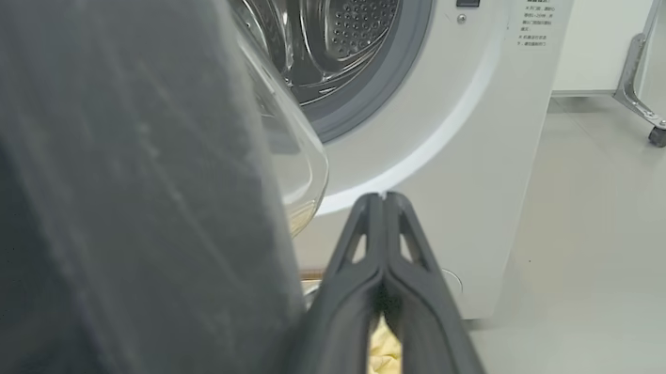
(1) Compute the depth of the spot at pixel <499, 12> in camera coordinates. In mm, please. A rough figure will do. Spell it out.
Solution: Three hundred eighty-five millimetres
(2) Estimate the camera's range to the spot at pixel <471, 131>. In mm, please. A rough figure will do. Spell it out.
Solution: Four hundred fifty millimetres
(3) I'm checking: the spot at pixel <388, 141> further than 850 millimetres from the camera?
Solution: No
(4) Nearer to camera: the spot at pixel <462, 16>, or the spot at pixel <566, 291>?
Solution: The spot at pixel <462, 16>
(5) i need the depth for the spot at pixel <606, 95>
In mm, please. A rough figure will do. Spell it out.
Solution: One thousand one hundred sixty millimetres
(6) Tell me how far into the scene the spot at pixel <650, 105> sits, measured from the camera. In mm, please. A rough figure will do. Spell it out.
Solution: One thousand two hundred twenty-eight millimetres
